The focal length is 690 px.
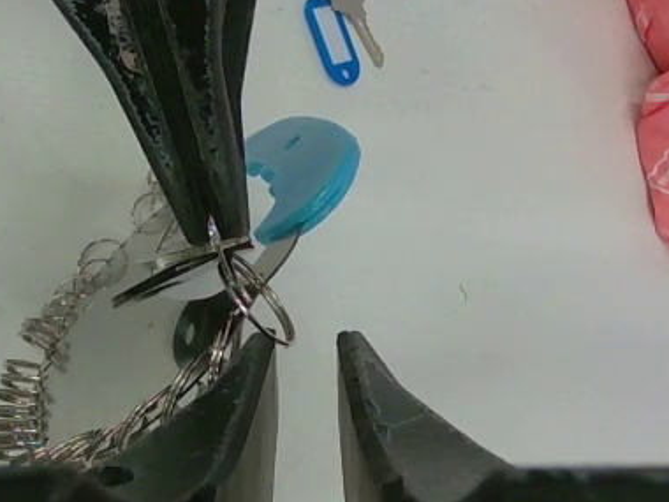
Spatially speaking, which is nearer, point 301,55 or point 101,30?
point 101,30

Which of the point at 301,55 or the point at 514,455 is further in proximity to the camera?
the point at 514,455

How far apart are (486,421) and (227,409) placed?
309 millimetres

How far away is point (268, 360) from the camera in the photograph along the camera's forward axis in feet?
0.416

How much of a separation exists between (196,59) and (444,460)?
0.070m

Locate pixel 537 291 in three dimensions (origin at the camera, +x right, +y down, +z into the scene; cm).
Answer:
(12.0, 2.4, 41.0)

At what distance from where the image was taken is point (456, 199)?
386 mm

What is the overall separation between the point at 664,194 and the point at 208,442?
1.454 ft

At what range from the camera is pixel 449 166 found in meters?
0.385

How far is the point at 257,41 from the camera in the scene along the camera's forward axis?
1.092ft

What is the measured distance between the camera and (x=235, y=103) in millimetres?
130

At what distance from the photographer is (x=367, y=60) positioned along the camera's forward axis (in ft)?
1.193

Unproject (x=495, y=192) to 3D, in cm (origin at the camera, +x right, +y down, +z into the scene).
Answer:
(9.3, -3.3, 40.1)

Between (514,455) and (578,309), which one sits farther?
(578,309)

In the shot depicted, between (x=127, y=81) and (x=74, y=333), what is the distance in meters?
0.193

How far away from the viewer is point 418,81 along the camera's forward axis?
0.380m

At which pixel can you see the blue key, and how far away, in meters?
(333, 32), 0.352 meters

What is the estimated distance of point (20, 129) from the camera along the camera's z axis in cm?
27.4
